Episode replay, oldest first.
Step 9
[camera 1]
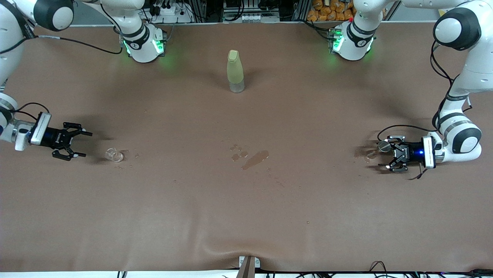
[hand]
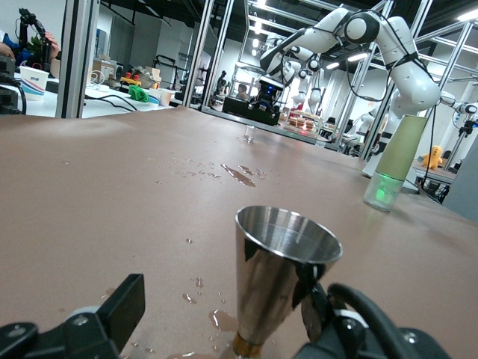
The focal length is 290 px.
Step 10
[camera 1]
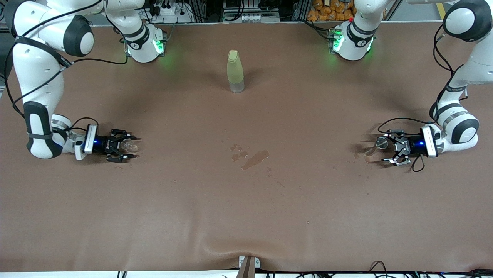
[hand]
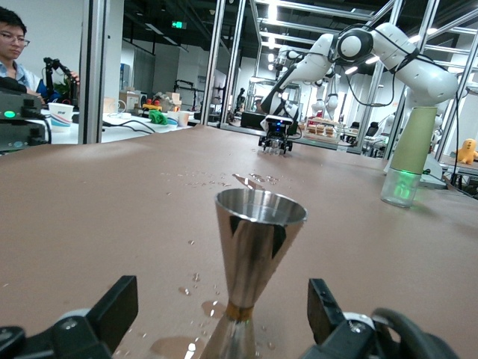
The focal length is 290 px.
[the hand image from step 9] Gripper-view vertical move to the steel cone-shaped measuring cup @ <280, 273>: up
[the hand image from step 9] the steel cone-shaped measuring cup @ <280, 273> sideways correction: right 1.1 inches
